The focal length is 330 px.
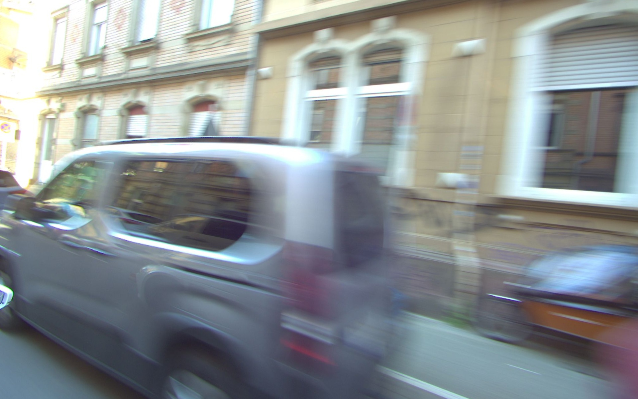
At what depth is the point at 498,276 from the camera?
430 cm

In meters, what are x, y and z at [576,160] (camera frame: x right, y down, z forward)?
(6.61, -1.19, 8.48)

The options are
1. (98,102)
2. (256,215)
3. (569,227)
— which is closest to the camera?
(256,215)

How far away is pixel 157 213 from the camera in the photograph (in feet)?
6.54

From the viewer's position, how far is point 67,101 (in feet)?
36.8

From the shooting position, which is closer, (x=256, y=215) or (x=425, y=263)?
(x=256, y=215)

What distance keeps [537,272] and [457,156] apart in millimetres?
1766

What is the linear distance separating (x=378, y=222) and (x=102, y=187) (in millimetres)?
1949

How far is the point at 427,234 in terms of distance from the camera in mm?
4778

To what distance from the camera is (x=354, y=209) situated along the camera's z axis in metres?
1.94

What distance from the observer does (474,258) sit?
4540mm

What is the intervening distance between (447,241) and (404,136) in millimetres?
1536

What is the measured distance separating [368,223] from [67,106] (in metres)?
13.3

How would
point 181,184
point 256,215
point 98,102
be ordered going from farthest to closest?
point 98,102, point 181,184, point 256,215

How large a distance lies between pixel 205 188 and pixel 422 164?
12.2ft

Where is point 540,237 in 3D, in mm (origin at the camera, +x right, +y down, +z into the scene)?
(2832, 357, 4221)

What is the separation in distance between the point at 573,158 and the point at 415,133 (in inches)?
245

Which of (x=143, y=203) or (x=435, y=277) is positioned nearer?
(x=143, y=203)

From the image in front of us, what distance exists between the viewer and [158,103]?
8.55 metres

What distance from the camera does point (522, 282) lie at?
417 cm

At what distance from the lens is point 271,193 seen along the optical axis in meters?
1.46

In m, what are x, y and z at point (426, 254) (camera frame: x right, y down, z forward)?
(1.52, 0.64, 4.68)

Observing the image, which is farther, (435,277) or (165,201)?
(435,277)
